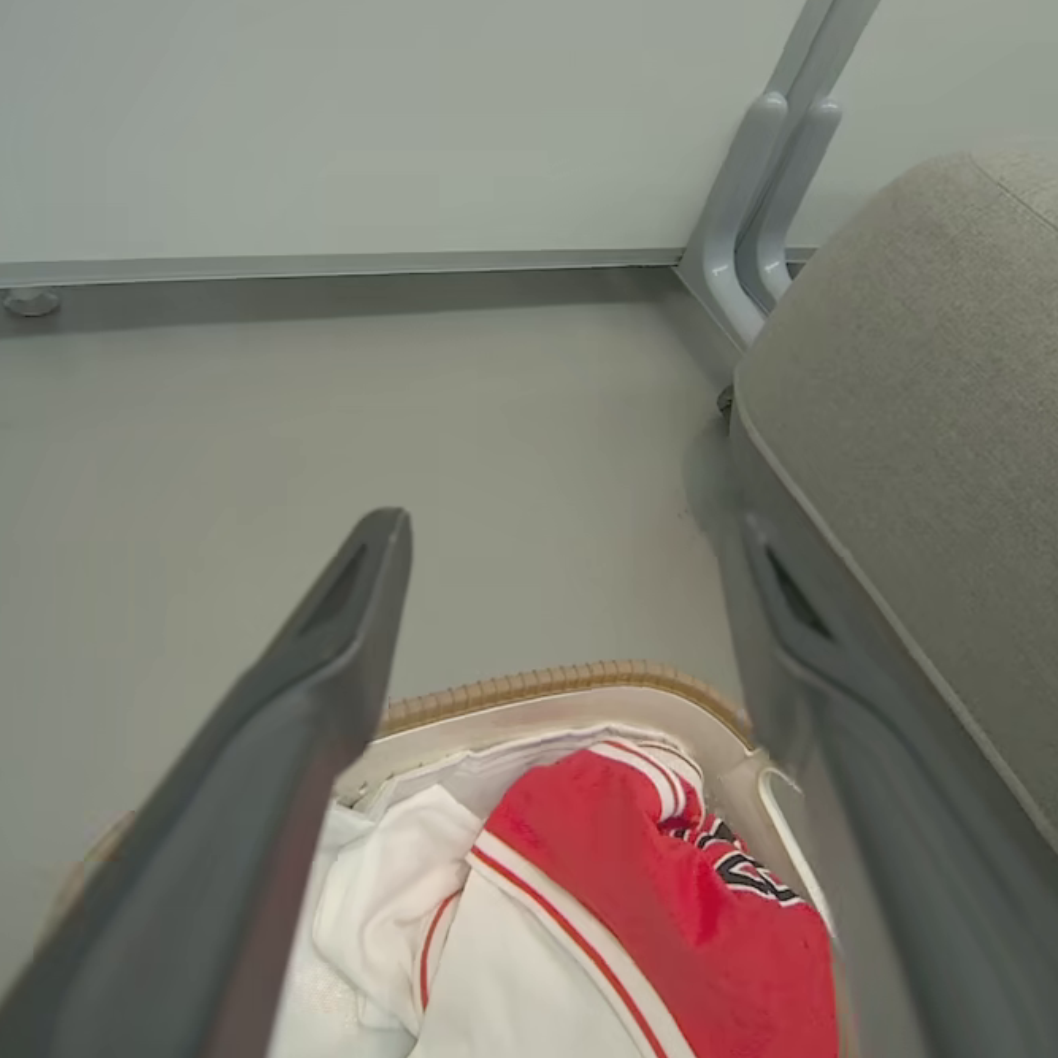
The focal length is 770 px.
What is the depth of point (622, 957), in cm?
32.3
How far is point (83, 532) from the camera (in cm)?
52.7
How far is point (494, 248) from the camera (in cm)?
71.8
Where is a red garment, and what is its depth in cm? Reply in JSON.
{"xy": [608, 846], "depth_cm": 33.1}
